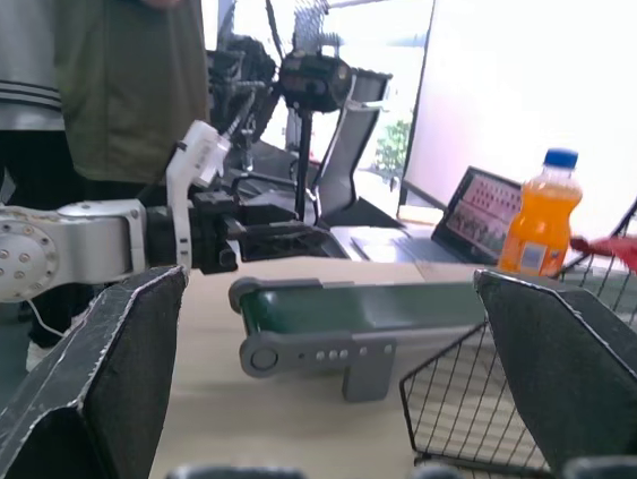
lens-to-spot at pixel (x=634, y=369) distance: 63 millimeters
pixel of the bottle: (x=539, y=228)
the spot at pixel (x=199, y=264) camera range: 345 millimeters
